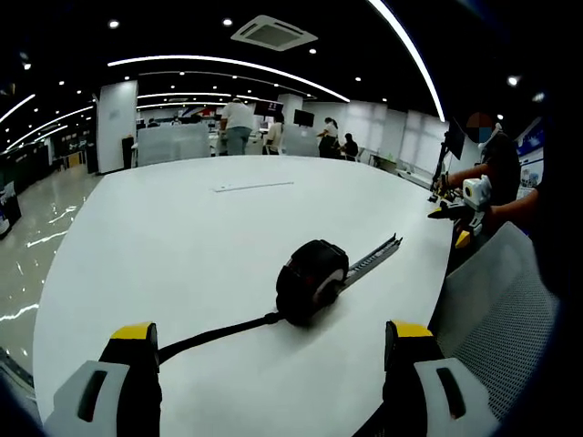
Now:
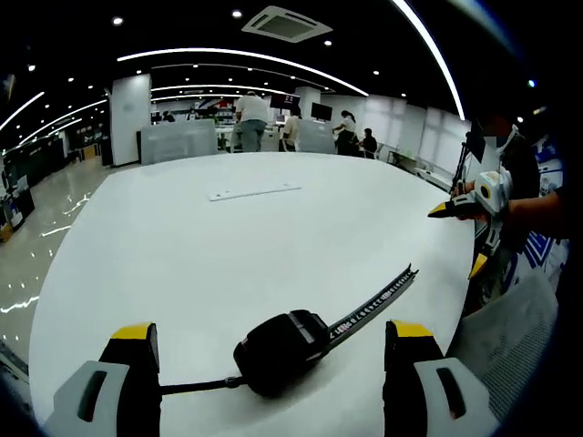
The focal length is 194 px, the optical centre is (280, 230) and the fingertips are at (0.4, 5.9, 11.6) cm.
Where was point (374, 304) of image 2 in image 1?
[370, 259]
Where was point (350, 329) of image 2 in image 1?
[353, 275]
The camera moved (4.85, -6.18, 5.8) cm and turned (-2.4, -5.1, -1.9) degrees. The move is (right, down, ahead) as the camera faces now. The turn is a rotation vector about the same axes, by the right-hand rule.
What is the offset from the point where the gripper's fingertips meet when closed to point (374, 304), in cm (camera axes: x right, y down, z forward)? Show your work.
In image 1: (370, 259)
Lens distortion: too large to triangulate
Depth ≈ 24.8 cm
Right of the camera ≈ 14.0 cm
Down from the camera ≈ 11.0 cm
Offset = (right, down, depth) - fingertips = (14.0, 11.0, 24.8) - (0.4, 5.9, 11.6) = (13.6, 5.1, 13.2) cm
If I closed now, would that point be between the fingertips? no
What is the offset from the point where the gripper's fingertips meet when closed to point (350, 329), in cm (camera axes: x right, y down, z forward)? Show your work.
In image 1: (353, 275)
Lens distortion: too large to triangulate
Depth ≈ 20.9 cm
Right of the camera ≈ 8.7 cm
Down from the camera ≈ 12.3 cm
Offset = (right, down, depth) - fingertips = (8.7, 12.3, 20.9) - (0.4, 5.9, 11.6) = (8.3, 6.4, 9.3) cm
If I closed now, would that point be between the fingertips? no
